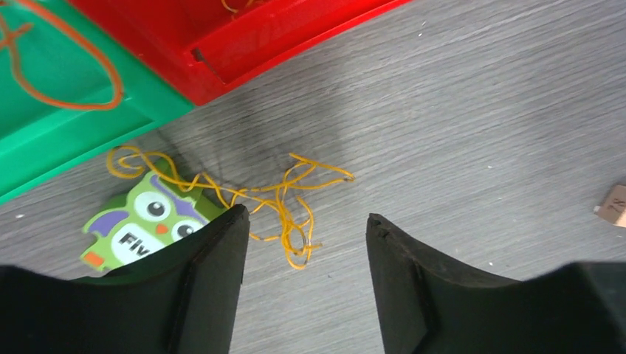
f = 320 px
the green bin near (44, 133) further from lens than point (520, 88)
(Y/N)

N

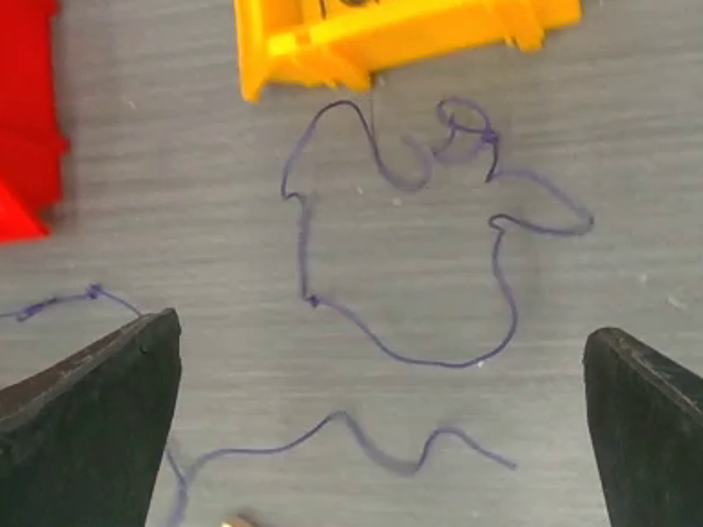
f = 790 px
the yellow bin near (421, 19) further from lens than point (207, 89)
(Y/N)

N

